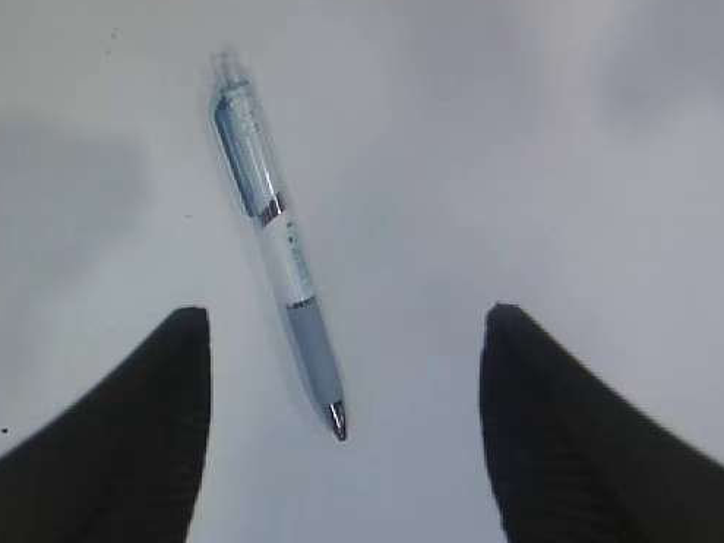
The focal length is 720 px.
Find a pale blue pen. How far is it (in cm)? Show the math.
Position in the image: (237, 114)
Endpoints: (218, 53), (332, 430)
Apparent span = sqrt((332 - 218)^2 + (430 - 53)^2) = 394 px
Actual span ≈ 14.7 cm
Distance = focal length * actual span / apparent span = 720 * 14.7 / 394 = 26.9 cm
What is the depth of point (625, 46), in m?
0.285
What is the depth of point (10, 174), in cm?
25.7
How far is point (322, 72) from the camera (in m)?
0.270
